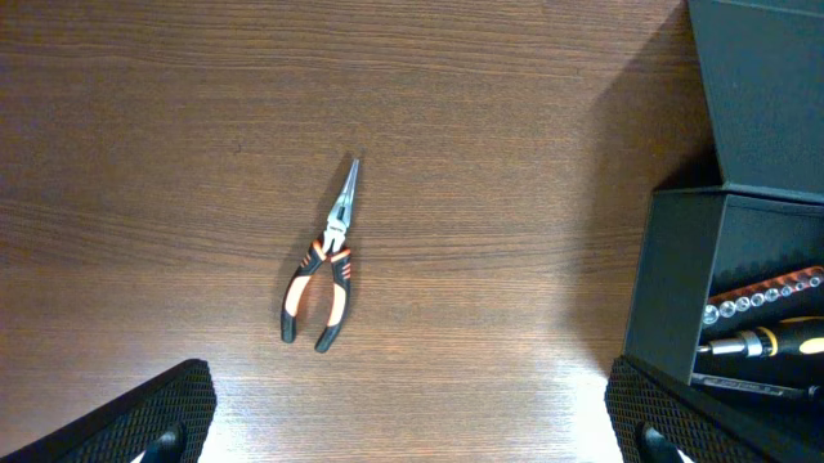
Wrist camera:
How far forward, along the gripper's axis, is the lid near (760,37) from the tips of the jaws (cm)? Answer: Estimated 30.5 cm.
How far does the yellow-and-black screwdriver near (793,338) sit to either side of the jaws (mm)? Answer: Maybe 324 mm to the right.
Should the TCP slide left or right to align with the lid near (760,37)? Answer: That's right.
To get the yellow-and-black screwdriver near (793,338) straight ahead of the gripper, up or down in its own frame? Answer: Go down.
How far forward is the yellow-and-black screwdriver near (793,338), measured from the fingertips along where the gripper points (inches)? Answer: Roughly 8.1 in.
